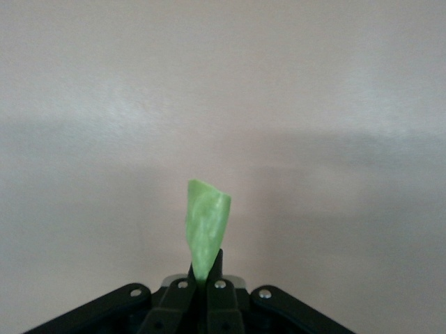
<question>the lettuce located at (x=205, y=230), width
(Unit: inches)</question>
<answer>approx. 0.7 in</answer>
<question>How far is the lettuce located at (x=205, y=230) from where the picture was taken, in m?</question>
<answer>approx. 0.128 m</answer>
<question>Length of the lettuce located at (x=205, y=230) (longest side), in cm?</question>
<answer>approx. 4.6 cm</answer>
